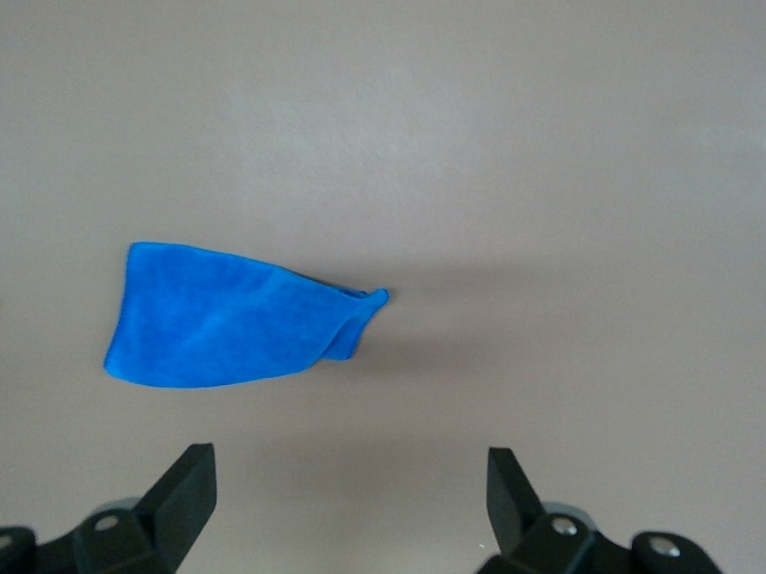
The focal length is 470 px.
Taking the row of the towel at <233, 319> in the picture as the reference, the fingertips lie below it.
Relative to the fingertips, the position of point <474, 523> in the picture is lower.
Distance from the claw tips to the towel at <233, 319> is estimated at 36 cm.
